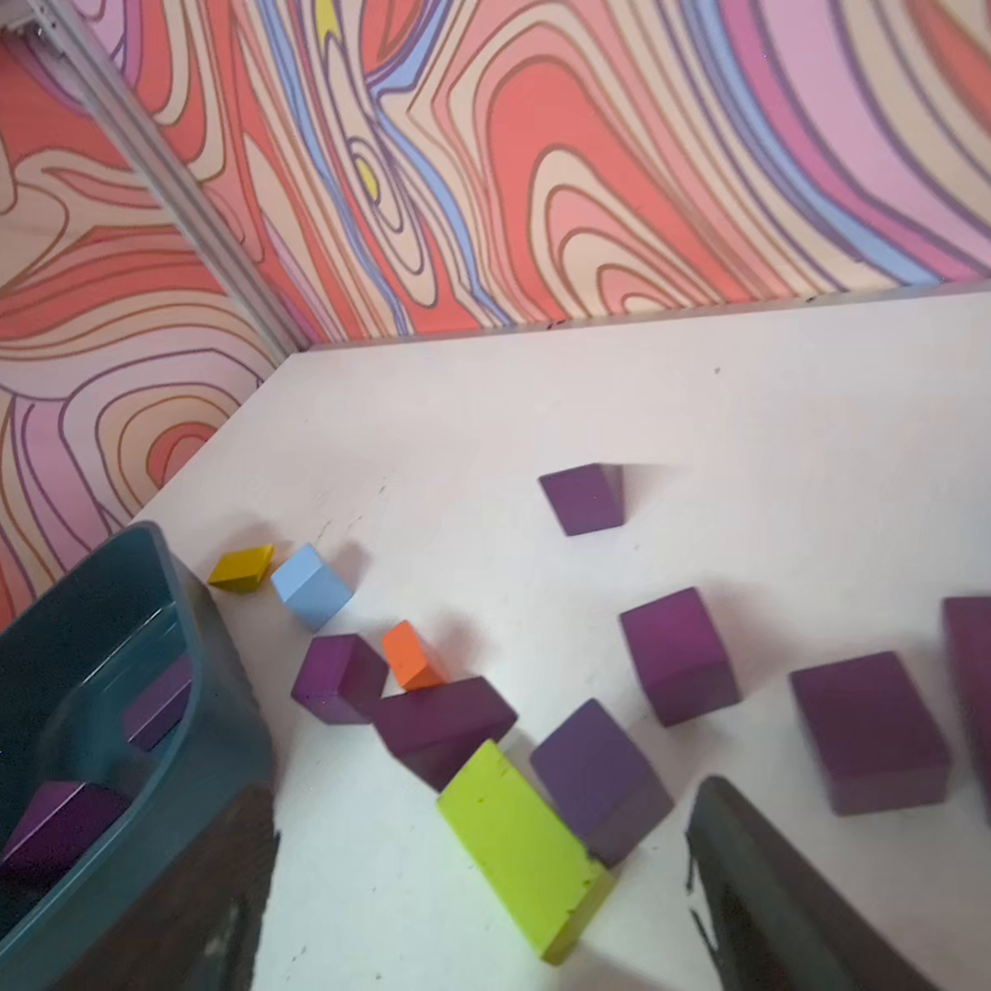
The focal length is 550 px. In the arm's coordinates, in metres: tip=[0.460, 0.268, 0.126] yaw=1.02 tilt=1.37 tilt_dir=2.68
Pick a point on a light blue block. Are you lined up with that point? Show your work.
Light blue block: at (312, 590)
Where the gripper would land, going straight down: (649, 983)
Offset right in the picture ~ -0.150 m
Offset up in the picture ~ 0.175 m
Picture right, in the arm's axes = (cos(yaw), sin(yaw)) = (cos(1.02), sin(1.02)) = (0.523, 0.852)
Picture up, in the arm's axes = (-sin(yaw), cos(yaw)) = (-0.852, 0.523)
Move = offset right * picture right + offset up * picture up = -0.150 * (0.523, 0.852) + 0.175 * (-0.852, 0.523) = (-0.228, -0.036) m
New position = tip + move = (0.460, 0.268) + (-0.228, -0.036) = (0.232, 0.232) m
Distance to move = sqrt((-0.228)**2 + (-0.036)**2) = 0.231 m
Lined up (within 0.02 m)? 0.231 >= 0.02, so no
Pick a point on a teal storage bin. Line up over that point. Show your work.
Teal storage bin: at (26, 724)
Where the gripper would land, going straight down: (649, 983)
Offset right in the picture ~ -0.382 m
Offset up in the picture ~ 0.154 m
Picture right, in the arm's axes = (cos(yaw), sin(yaw)) = (cos(1.02), sin(1.02)) = (0.523, 0.852)
Picture up, in the arm's axes = (-sin(yaw), cos(yaw)) = (-0.852, 0.523)
Move = offset right * picture right + offset up * picture up = -0.382 * (0.523, 0.852) + 0.154 * (-0.852, 0.523) = (-0.331, -0.245) m
New position = tip + move = (0.460, 0.268) + (-0.331, -0.245) = (0.129, 0.023) m
Distance to move = sqrt((-0.331)**2 + (-0.245)**2) = 0.412 m
Lined up before moving (within 0.02 m)? 0.412 >= 0.02, so no
